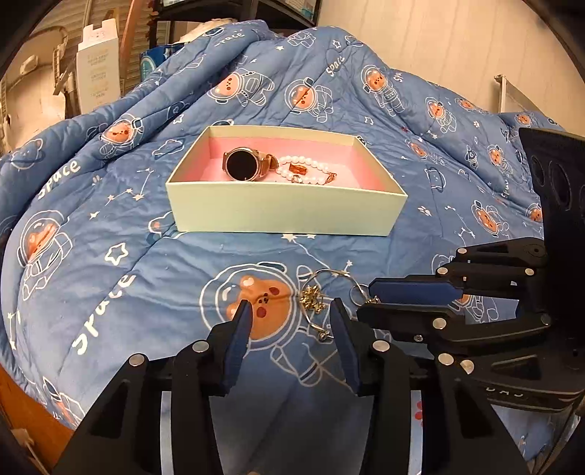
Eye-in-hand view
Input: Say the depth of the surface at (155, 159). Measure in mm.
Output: approx. 247 millimetres
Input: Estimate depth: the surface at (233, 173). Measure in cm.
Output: approx. 23.1 centimetres
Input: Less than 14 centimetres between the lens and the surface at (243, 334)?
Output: yep
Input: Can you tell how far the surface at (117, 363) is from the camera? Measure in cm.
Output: approx. 8.8 centimetres
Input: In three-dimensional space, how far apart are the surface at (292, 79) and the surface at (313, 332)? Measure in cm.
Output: approx. 41.6 centimetres
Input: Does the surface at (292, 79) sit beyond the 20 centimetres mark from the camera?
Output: yep
